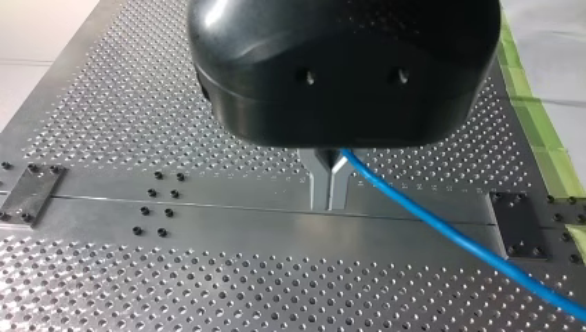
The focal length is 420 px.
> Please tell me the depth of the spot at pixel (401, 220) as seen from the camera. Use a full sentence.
The camera sees the spot at pixel (401, 220) at a depth of 53.5 cm.
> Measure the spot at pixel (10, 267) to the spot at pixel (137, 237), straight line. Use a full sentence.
The spot at pixel (10, 267) and the spot at pixel (137, 237) sit about 14.2 cm from each other.
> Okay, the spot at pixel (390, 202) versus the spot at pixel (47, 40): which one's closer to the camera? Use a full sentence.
Of the two, the spot at pixel (390, 202) and the spot at pixel (47, 40), the one nearest the camera is the spot at pixel (390, 202).
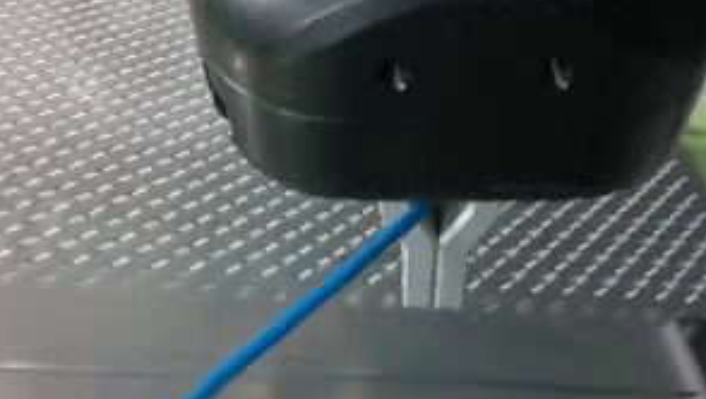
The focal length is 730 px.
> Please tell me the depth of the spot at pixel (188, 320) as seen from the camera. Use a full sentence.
The camera sees the spot at pixel (188, 320) at a depth of 37.5 cm.
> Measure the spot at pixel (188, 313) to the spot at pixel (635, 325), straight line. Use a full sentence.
The spot at pixel (188, 313) and the spot at pixel (635, 325) sit about 25.3 cm from each other.
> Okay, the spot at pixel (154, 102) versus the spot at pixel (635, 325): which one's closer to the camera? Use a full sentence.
Of the two, the spot at pixel (154, 102) and the spot at pixel (635, 325), the one nearest the camera is the spot at pixel (635, 325).
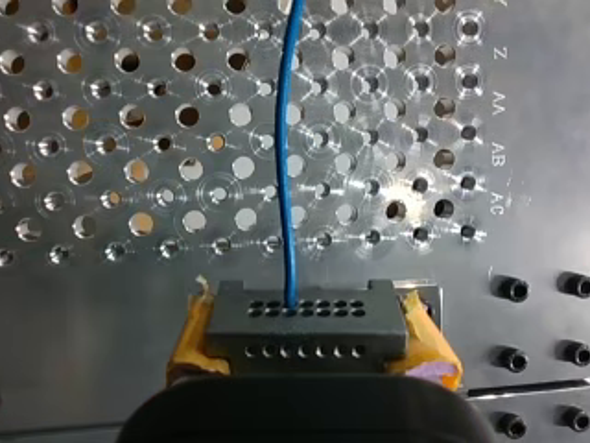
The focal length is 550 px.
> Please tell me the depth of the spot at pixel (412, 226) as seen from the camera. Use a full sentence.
The camera sees the spot at pixel (412, 226) at a depth of 22.5 cm.
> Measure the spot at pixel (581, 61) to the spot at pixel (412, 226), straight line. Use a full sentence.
The spot at pixel (581, 61) and the spot at pixel (412, 226) sit about 9.5 cm from each other.
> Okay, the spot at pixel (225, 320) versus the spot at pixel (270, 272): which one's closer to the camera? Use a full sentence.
Of the two, the spot at pixel (225, 320) and the spot at pixel (270, 272), the one nearest the camera is the spot at pixel (225, 320).
